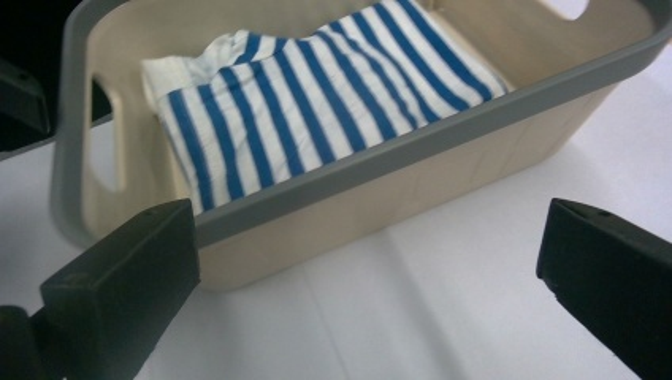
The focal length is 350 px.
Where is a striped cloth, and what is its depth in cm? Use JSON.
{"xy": [271, 106], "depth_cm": 21.9}
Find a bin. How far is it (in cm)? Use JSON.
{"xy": [561, 59], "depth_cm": 20.3}
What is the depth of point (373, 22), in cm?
26.1
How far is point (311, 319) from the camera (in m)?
0.181
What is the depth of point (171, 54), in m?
0.245
